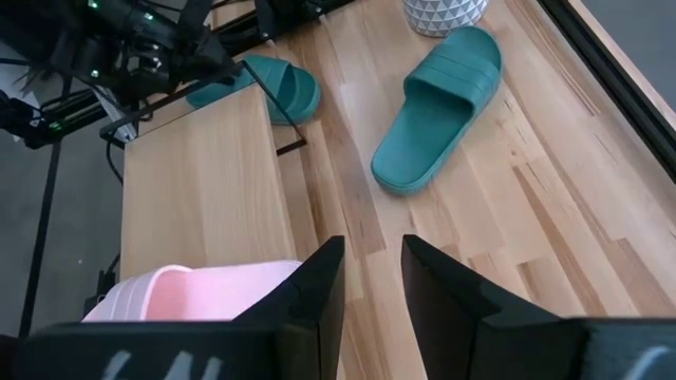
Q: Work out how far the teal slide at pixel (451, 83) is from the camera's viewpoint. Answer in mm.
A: 436 mm
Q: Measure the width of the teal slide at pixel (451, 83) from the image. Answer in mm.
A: 104 mm
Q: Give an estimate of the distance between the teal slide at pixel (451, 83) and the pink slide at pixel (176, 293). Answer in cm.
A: 38.8 cm
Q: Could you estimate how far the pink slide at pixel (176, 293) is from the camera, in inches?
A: 11.5 in
